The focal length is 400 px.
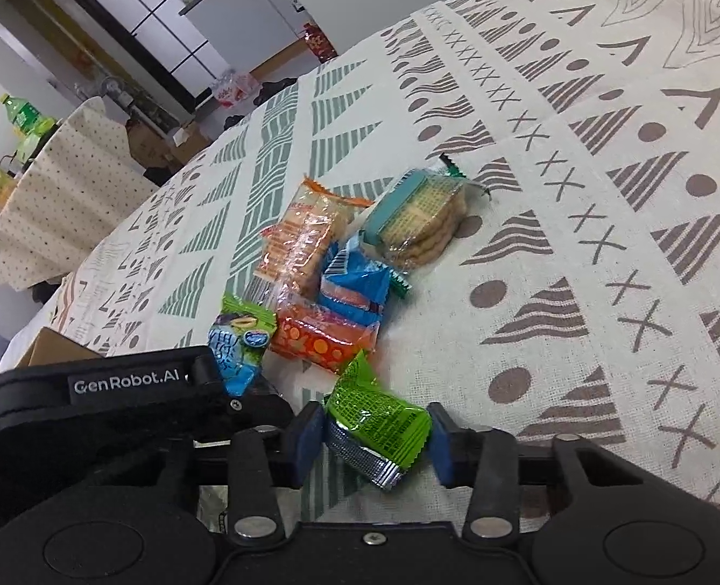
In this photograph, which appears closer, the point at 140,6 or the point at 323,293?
the point at 323,293

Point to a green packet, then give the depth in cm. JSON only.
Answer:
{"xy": [374, 413], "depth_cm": 12.5}

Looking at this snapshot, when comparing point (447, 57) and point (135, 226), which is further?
point (135, 226)

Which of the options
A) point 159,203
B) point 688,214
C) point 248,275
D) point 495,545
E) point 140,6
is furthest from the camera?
point 140,6

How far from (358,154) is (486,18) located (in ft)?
0.665

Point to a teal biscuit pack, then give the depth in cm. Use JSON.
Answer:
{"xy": [417, 213], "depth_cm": 19.8}

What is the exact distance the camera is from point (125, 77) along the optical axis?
2458 mm

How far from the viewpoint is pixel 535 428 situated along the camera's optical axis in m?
0.127

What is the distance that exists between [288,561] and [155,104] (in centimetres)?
346.1

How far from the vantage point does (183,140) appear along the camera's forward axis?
6.053ft

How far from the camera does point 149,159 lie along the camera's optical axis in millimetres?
1801

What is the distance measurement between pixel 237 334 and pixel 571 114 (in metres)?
0.222

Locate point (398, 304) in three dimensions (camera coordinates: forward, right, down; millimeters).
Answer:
(194, 19, 6)

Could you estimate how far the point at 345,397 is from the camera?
5.23 inches

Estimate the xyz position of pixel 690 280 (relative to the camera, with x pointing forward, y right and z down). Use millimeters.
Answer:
(116, 127, -7)

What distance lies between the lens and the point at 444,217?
0.195 meters

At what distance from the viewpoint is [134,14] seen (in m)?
2.148

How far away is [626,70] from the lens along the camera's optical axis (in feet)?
0.607

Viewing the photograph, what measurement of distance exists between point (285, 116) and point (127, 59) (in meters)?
3.138
